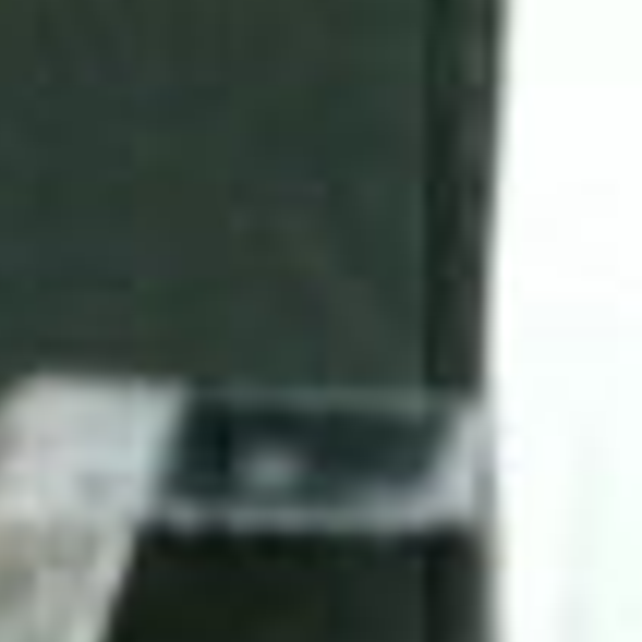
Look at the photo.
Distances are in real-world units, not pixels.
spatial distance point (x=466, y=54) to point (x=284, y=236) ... 34 mm
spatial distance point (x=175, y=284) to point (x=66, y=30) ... 32 mm
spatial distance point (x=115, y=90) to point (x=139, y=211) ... 14 mm
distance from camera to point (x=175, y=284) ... 221 mm
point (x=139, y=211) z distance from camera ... 220 mm
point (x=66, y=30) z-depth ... 217 mm
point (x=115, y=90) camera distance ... 218 mm
